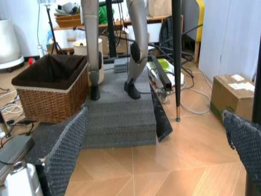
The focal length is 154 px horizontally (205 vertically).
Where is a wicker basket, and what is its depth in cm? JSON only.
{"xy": [54, 85], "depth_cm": 90.6}
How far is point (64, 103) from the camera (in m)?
0.94
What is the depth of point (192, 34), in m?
2.02
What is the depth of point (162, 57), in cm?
214.6
